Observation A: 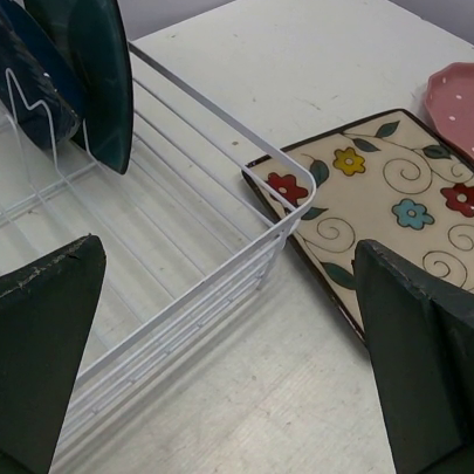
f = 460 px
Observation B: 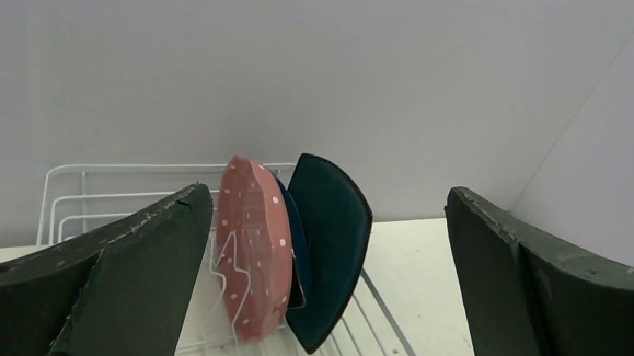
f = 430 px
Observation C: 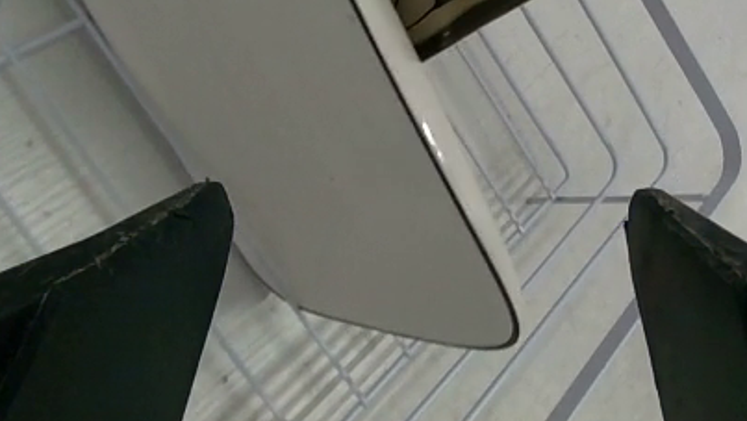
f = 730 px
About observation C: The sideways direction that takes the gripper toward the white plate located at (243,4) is left.
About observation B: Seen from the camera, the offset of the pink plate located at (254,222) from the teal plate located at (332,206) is 7 cm to the left, 1 cm down and 4 cm back.
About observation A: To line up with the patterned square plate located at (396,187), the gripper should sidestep right.
